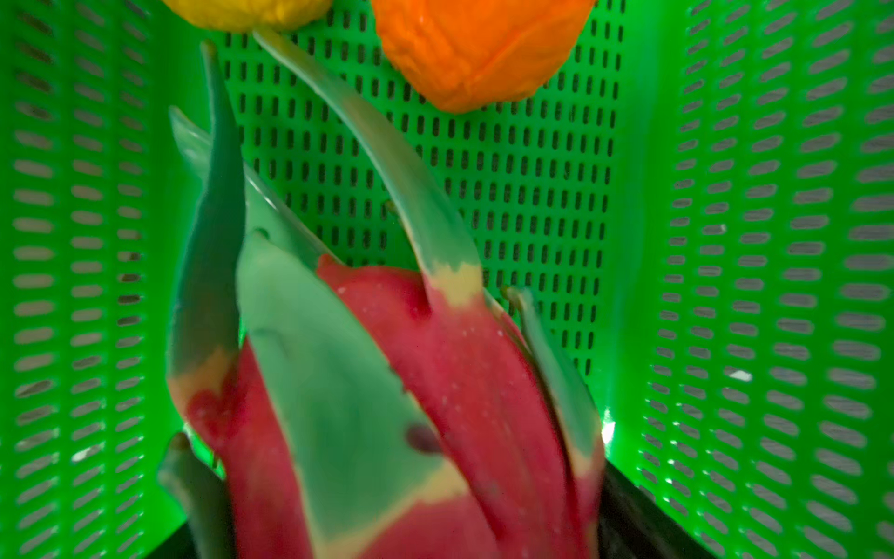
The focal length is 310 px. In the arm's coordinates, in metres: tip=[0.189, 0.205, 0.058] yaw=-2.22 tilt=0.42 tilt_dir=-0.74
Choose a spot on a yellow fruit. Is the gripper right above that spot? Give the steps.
Yellow fruit: at (287, 20)
Going straight down, the gripper lands at: (431, 389)
Offset right in the image ≈ -0.056 m
Offset up in the image ≈ 0.141 m
Image right, in the arm's axes = (cos(yaw), sin(yaw)) = (cos(-2.22), sin(-2.22)) = (-0.605, -0.797)
Image up, in the arm's axes = (-sin(yaw), cos(yaw)) = (0.797, -0.605)
Move = offset right × image right + offset up × image up = -0.056 × (-0.605, -0.797) + 0.141 × (0.797, -0.605) = (0.146, -0.041) m
Target = tip + move = (0.189, 0.205) + (0.146, -0.041) = (0.335, 0.164) m
Distance to move = √(0.146² + (-0.041)²) = 0.152 m
Lined up (within 0.02 m)? 0.152 ≥ 0.02, so no
